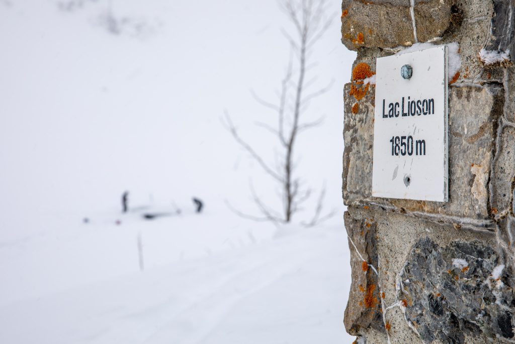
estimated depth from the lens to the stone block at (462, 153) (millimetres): 924
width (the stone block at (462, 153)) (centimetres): 26.4
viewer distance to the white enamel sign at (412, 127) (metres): 0.988
